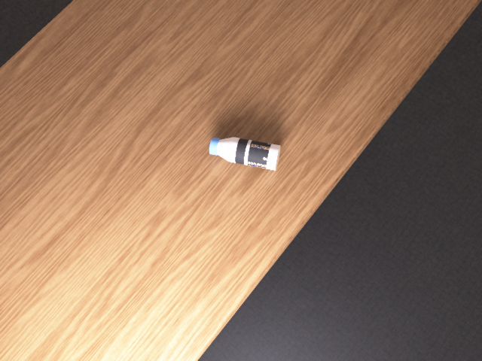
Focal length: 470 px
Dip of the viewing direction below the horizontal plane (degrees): 69°
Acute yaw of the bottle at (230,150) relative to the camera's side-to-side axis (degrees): 13°
